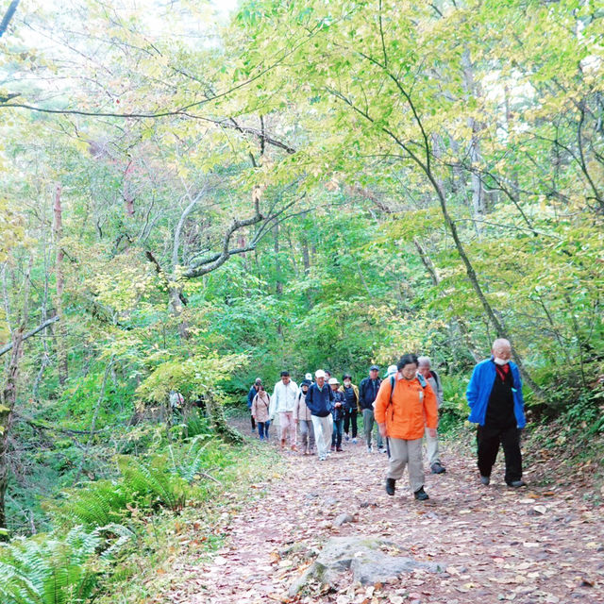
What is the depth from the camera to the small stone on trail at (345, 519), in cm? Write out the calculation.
Opposite edges: (333, 523), (354, 516)
Physical span across the line of sight: about 24.9 cm
Span in pixels = sqrt((354 - 333)^2 + (523 - 516)^2) = 22 px
Focal length: about 520 px
Distance from the camera = focal length * physical span / span in pixels = 520 * 24.9 / 22 = 588.5 cm
